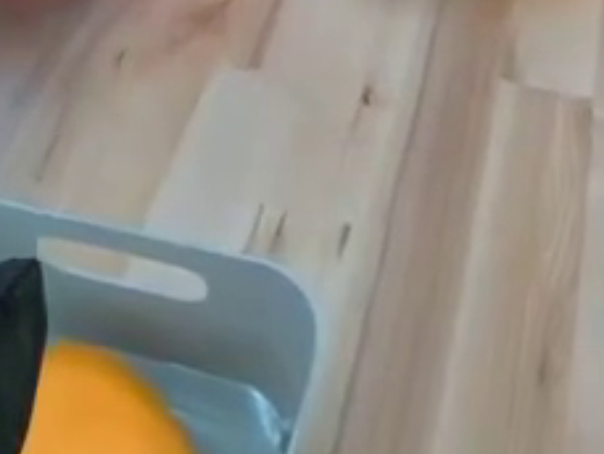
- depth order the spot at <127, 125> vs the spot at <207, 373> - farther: The spot at <127, 125>
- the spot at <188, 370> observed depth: 12.4 inches
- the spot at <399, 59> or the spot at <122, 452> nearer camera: The spot at <122, 452>
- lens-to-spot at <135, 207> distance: 14.1 inches
